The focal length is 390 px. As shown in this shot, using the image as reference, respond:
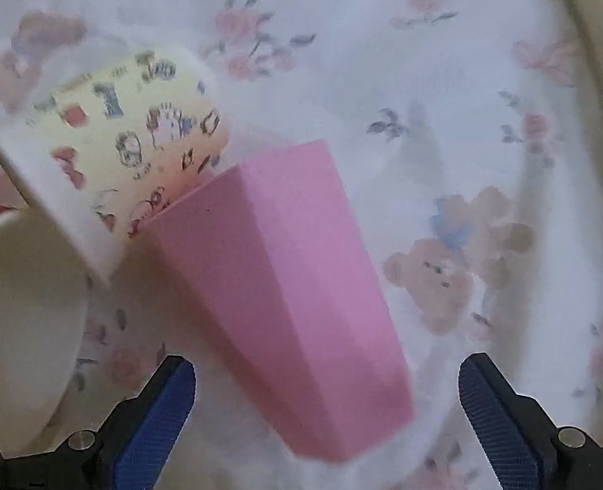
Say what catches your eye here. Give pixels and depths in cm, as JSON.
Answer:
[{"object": "yellow patterned cup", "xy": [116, 145], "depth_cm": 10.1}, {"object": "pink faceted cup", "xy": [281, 297], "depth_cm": 10.3}]

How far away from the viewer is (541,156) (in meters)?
0.18

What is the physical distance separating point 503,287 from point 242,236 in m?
0.13

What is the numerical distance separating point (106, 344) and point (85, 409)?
0.03m

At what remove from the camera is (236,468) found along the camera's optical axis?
5.60 inches

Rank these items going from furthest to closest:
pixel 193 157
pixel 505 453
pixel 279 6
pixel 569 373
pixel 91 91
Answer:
1. pixel 279 6
2. pixel 569 373
3. pixel 193 157
4. pixel 91 91
5. pixel 505 453

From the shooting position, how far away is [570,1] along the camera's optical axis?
0.669 feet

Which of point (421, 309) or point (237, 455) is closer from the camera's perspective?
point (237, 455)

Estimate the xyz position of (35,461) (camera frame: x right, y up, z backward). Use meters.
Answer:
(-0.062, -0.048, -0.063)

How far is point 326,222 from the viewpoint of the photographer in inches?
4.37

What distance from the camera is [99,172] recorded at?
9.7 centimetres

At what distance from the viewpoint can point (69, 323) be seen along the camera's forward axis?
0.13 meters

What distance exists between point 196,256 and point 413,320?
102 mm

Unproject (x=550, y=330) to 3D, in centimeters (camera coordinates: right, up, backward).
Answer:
(11.8, -4.0, -15.5)

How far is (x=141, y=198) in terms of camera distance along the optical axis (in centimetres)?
11.1

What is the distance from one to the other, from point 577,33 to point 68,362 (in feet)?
1.21

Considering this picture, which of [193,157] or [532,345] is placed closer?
[193,157]

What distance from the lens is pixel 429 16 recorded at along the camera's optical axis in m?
0.19
